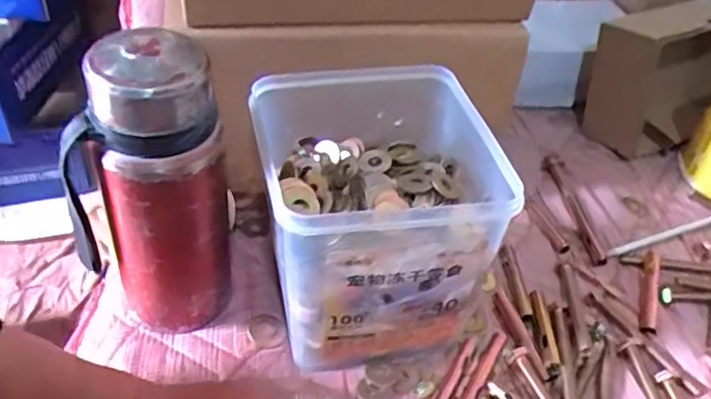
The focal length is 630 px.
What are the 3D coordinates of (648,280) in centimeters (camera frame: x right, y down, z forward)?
(24.6, 6.8, 53.0)

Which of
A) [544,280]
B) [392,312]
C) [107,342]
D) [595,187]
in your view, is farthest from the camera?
[595,187]

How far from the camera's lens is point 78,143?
361 millimetres

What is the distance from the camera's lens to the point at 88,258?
0.430 meters

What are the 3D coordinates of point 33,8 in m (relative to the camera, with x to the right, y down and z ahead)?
(-0.540, -0.321, 1.062)

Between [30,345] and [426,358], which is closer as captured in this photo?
[30,345]

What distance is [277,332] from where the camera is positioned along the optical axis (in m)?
0.474

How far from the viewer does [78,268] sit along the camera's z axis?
1.075 m

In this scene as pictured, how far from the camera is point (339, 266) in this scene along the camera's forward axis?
1.231ft

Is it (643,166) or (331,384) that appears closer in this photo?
(331,384)

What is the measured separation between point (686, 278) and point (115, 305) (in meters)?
0.483

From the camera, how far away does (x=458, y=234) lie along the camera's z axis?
376 mm

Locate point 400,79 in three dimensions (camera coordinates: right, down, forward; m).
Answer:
(0.033, -0.088, 0.463)

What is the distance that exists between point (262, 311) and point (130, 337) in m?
0.098

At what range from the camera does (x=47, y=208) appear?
1165mm

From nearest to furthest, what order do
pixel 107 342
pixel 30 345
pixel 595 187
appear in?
pixel 30 345, pixel 107 342, pixel 595 187

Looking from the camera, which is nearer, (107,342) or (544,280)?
(107,342)

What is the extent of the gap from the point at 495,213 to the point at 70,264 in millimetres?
915

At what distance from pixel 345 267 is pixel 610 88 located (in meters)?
0.414

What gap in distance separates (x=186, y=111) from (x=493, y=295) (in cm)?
29.1

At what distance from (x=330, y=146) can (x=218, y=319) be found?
154mm

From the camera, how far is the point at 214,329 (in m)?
0.469

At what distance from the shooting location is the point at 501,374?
470 millimetres
